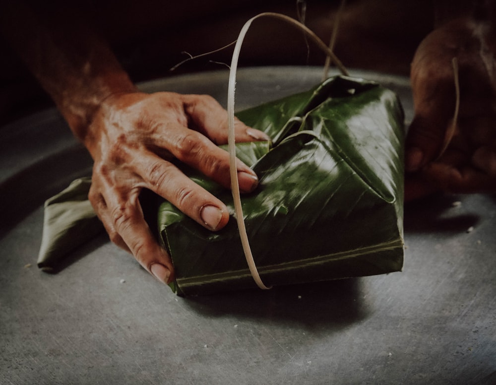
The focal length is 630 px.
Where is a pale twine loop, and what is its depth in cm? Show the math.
Pixel: (231, 129)
Edges: (257, 284), (275, 14)
Size in the image = √((275 − 257)² + (284 − 14)²) = 271 px
Real size ≈ 17.7 cm
Distance = focal length × real size / size in the image = 630 × 17.7 / 271 = 41.1 cm
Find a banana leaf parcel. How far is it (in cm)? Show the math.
Pixel: (304, 195)
Edges: (179, 292), (403, 118)
Size in the image = √((403 − 179)² + (292 − 118)²) = 284 px
Real size ≈ 20.9 cm
Distance = focal length × real size / size in the image = 630 × 20.9 / 284 = 46.4 cm
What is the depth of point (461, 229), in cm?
52.5
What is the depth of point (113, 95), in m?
0.57
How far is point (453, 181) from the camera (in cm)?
55.1
